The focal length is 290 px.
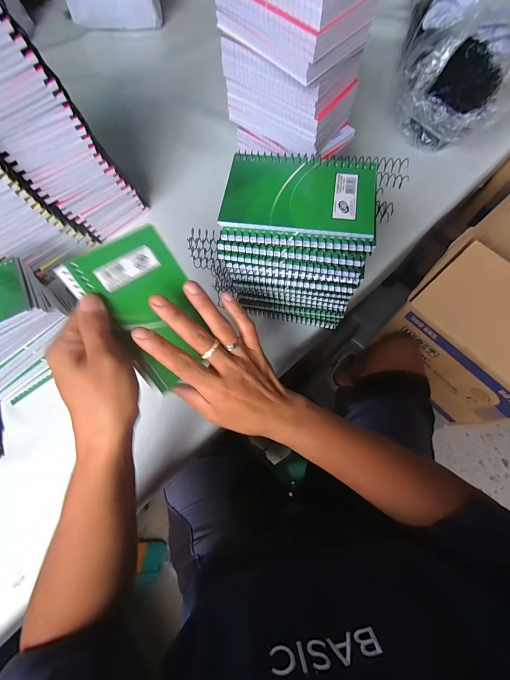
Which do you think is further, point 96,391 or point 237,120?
point 237,120

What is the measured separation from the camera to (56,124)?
311mm

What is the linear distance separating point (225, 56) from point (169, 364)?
0.352 meters

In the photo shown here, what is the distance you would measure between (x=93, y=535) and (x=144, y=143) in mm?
586

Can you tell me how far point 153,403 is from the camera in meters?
0.368

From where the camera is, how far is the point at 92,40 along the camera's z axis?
65.3 centimetres

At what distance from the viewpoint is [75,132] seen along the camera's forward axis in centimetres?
32.5

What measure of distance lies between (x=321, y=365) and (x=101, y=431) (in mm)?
901

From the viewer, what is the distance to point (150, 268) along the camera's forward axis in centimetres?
25.7

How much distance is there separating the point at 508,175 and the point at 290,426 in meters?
0.785

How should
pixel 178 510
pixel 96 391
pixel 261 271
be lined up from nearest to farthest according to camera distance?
pixel 96 391 < pixel 261 271 < pixel 178 510

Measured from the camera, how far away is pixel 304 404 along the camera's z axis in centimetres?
28.2

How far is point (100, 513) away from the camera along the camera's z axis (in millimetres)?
229

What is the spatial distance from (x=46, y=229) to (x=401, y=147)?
0.553m

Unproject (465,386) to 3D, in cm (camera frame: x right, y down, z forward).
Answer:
(40.7, 9.0, 56.8)

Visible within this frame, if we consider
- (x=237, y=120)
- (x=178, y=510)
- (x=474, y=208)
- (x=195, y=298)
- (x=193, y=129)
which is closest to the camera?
(x=195, y=298)

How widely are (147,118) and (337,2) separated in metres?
0.461

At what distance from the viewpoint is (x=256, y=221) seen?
250mm

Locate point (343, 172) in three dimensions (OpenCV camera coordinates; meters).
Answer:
(0.079, -0.150, 0.262)

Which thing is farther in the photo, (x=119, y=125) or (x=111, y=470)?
(x=119, y=125)

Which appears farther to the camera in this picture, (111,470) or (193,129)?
(193,129)

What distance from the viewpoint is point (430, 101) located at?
0.421m

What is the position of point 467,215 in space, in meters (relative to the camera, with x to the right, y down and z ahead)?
(0.535, -0.313, 0.740)
